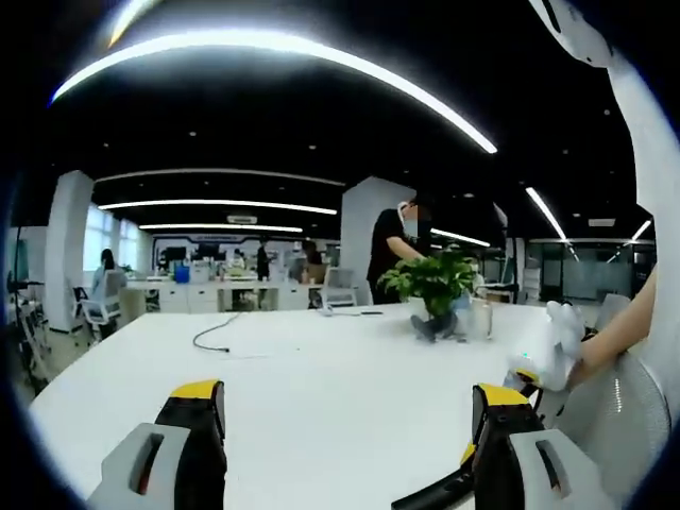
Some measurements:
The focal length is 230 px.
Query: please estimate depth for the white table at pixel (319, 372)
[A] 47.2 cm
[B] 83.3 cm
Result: [A]
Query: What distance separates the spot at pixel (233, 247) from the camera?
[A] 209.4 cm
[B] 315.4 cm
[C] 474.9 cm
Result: [C]
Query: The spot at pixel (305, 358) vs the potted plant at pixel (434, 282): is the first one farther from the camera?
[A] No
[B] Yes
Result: [A]
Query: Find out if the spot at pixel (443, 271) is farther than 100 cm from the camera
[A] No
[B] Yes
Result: [A]
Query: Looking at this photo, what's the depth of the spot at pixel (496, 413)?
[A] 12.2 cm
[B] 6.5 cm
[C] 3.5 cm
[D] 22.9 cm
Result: [B]
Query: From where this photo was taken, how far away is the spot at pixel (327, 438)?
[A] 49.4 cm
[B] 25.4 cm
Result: [B]
